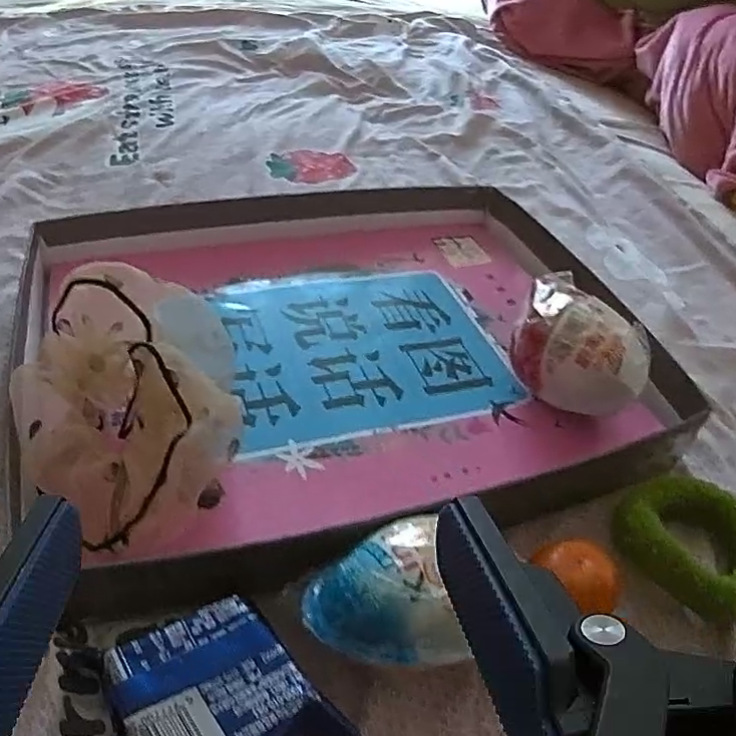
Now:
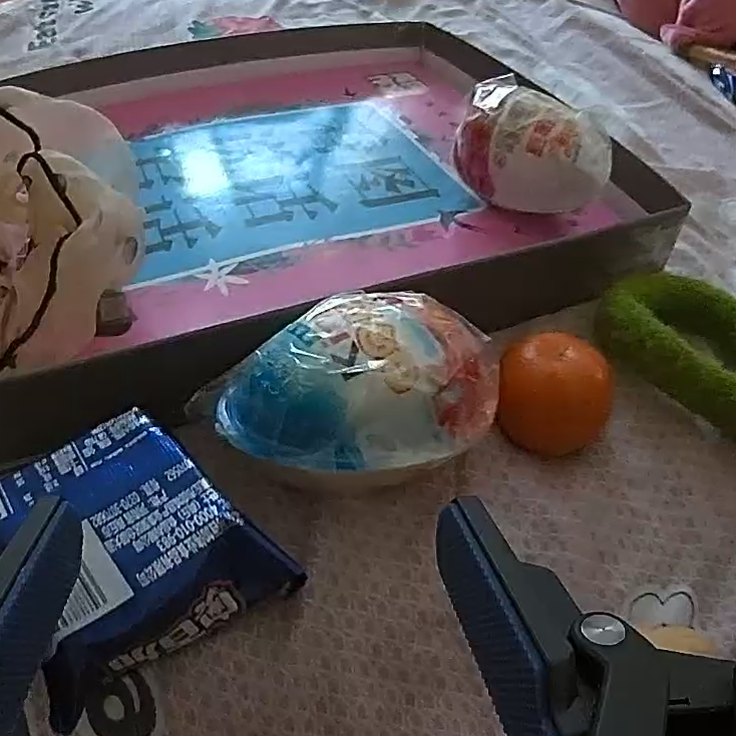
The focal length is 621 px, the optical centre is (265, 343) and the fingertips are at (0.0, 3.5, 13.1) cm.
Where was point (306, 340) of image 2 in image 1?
[384, 564]
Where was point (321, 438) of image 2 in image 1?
[387, 641]
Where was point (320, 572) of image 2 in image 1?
[370, 730]
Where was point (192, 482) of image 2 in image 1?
[281, 664]
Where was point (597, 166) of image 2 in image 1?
[635, 379]
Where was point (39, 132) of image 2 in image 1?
[150, 318]
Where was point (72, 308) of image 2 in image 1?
[178, 493]
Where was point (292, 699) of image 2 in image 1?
out of view
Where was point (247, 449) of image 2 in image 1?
[328, 642]
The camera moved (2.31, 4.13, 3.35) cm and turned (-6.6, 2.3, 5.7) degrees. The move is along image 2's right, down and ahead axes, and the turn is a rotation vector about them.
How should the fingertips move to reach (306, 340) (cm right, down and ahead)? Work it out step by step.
In image 1: (384, 564)
Lens distortion: too large to triangulate
Depth by eye ≈ 14.3 cm
Right of the camera = (x - centre x) · depth / focal length = (306 - 265) · 14.3 / 621 = 0.9 cm
Down from the camera = (y - centre y) · depth / focal length = (340 - 343) · 14.3 / 621 = -0.1 cm
From the fingertips = (right, down, depth) - fingertips = (0.9, -0.1, 14.3) - (0.0, 3.5, 13.1) = (0.9, -3.6, 1.2) cm
If I closed now, would that point be between the fingertips? no
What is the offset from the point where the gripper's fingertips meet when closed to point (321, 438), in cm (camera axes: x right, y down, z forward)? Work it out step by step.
In image 1: (387, 641)
Lens distortion: too large to triangulate
Depth by eye ≈ 13.6 cm
Right of the camera = (x - centre x) · depth / focal length = (321 - 265) · 13.6 / 621 = 1.2 cm
Down from the camera = (y - centre y) · depth / focal length = (438 - 343) · 13.6 / 621 = 2.1 cm
From the fingertips = (right, down, depth) - fingertips = (1.2, 2.1, 13.6) - (0.0, 3.5, 13.1) = (1.2, -1.4, 0.5) cm
If I closed now, would that point be between the fingertips? maybe
